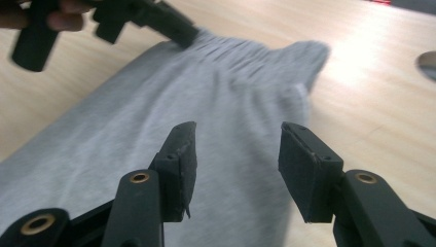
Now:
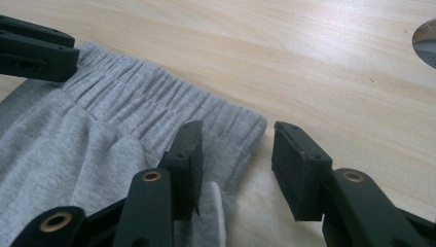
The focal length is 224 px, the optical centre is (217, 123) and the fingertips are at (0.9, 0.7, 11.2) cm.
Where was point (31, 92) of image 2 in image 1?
[162, 51]
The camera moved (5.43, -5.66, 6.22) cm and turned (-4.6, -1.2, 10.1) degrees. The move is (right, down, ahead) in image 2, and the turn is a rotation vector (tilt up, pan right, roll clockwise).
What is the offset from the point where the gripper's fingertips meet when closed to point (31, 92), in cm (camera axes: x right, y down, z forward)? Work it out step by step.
Same point in image 1: (162, 51)
Lens distortion: small
Corrected for the turn = (162, 51) rotated by (4.6, 1.2, -10.1) degrees = (152, 42)
Disparity in x = 152 - 31 = 121 px
Pixels from centre = 152 - 217 = -65 px
Depth = (focal length × move right - pixels from centre × move ahead) / disparity = (224 × 5.43 - (-65) × 6.22) / 121 = (1216.32 - (-404.3)) / 121 = 1620.62 / 121 = 13.4 cm
Right of the camera ≈ -11.3 cm
Down from the camera ≈ -1.9 cm
From the fingertips = (right, down, depth) - fingertips = (-11.3, -1.9, 13.4) - (0.9, 0.7, 11.2) = (-12.2, -2.6, 2.2) cm
Between the fingers? no
